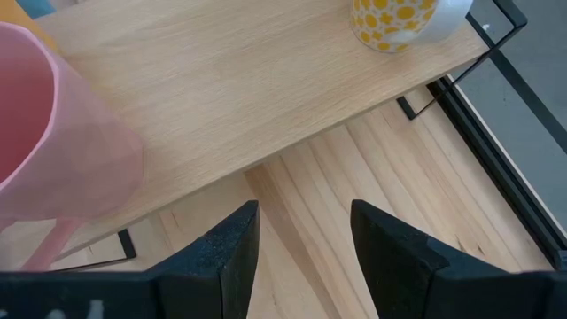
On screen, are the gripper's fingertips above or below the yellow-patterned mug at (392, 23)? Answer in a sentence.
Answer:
The gripper's fingertips appear below the yellow-patterned mug at (392, 23) in the picture.
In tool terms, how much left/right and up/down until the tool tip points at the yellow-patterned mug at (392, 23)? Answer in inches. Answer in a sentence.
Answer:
The in-plane displacement between the gripper axis and the yellow-patterned mug at (392, 23) amounts to 2.6 inches to the right and 2.9 inches up.
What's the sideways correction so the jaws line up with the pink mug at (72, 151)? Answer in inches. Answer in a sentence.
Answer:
Laterally, the pink mug at (72, 151) lies away from the gripper tips by 4.1 inches to the left.
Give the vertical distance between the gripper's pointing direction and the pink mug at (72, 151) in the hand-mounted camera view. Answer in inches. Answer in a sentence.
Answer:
The end-effector-frame vertical offset from the gripper line to the pink mug at (72, 151) comes out to 0.6 inches up.
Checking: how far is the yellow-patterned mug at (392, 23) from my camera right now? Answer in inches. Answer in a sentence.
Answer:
Measured from the camera, the yellow-patterned mug at (392, 23) is 7.9 inches away.
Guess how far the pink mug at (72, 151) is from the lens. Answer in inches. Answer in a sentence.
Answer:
The pink mug at (72, 151) is at a depth of 5.0 inches.
